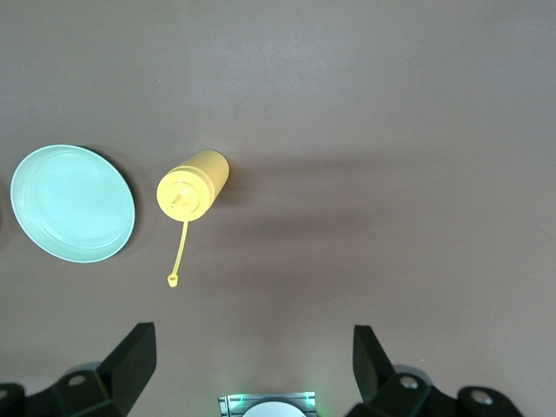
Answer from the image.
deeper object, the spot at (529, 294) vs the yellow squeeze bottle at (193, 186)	spot at (529, 294)
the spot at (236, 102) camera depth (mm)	510
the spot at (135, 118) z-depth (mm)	521
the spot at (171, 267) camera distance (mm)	599
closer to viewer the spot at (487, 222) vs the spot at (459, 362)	spot at (487, 222)
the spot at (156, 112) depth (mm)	518
